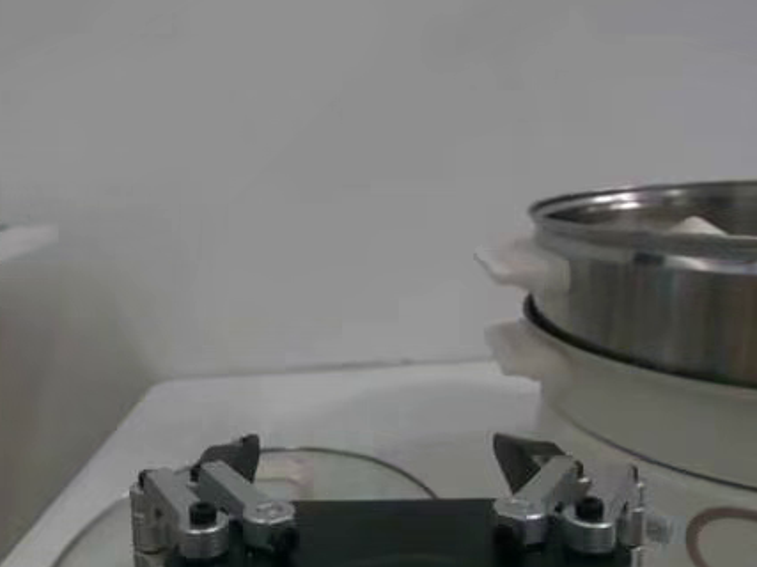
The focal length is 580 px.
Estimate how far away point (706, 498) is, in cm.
30.1
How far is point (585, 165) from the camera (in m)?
0.67
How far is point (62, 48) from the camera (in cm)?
63.5
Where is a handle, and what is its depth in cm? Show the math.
Pixel: (516, 263)
Opposite edges: (483, 266), (568, 266)
Apparent span = 568 - 483 = 85 px
Real span ≈ 5.2 cm
Distance = focal length × real span / apparent span = 580 × 5.2 / 85 = 35.5 cm
